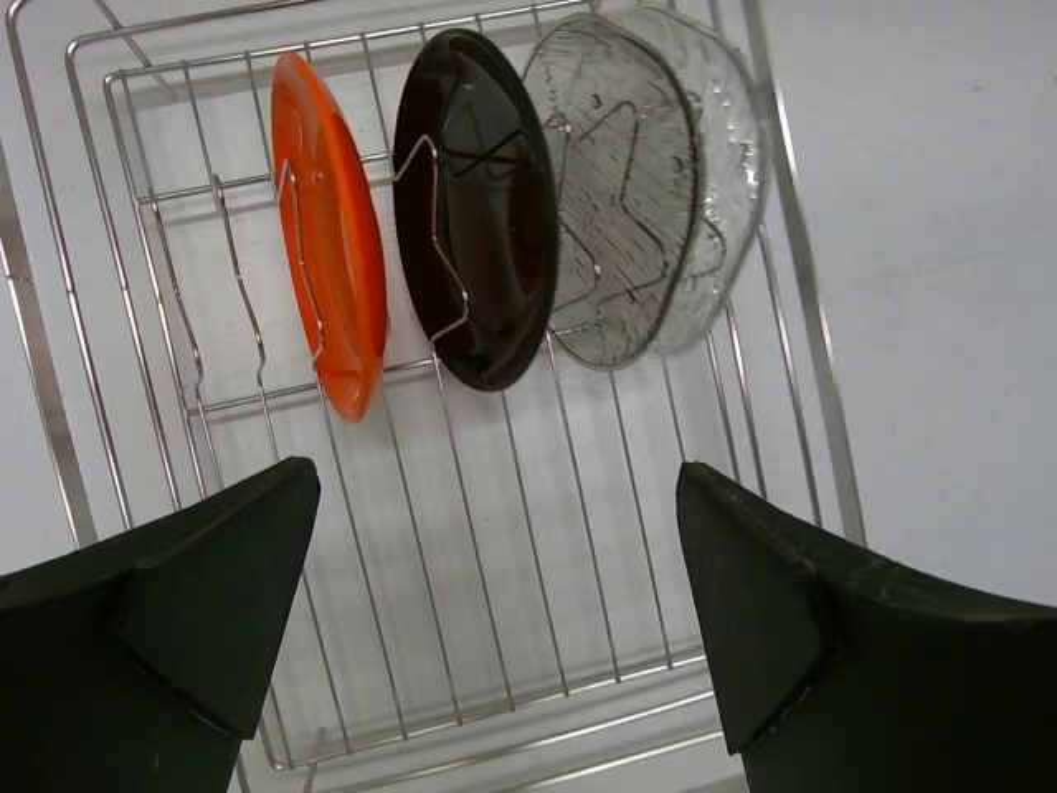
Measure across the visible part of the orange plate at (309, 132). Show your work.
Actual size ≈ 13.3 cm
Opposite edges: (298, 54), (365, 412)
Size in pixels = √((365 − 298)² + (412 − 54)²) = 364 px
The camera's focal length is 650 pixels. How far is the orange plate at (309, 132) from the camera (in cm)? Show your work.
Distance from the camera = focal length × actual size ÷ size in pixels = 650 × 13.3 ÷ 364 = 23.8 cm
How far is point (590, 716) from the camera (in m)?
0.377
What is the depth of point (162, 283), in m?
0.343
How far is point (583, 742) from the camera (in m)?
0.377
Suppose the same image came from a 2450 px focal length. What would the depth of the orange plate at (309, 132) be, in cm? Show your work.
Distance from the camera = focal length × actual size ÷ size in pixels = 2450 × 13.3 ÷ 364 = 89.5 cm
